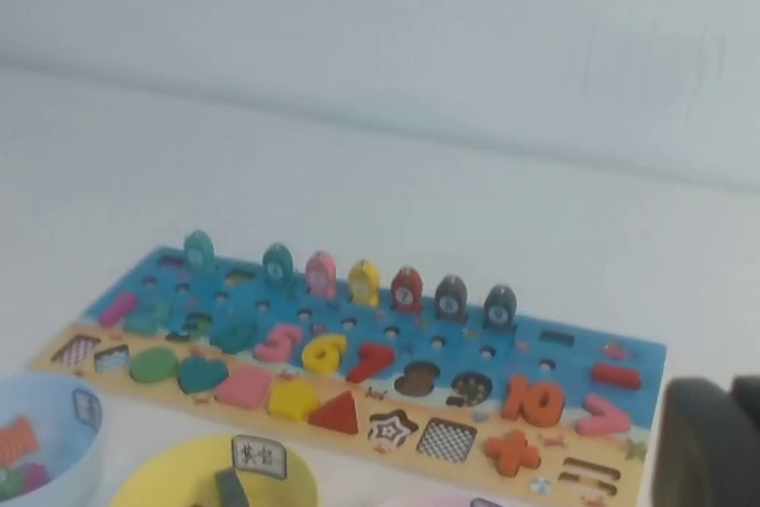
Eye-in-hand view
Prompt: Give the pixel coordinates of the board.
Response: (618, 488)

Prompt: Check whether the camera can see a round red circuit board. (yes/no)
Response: No.

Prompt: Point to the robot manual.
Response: No robot manual in view.

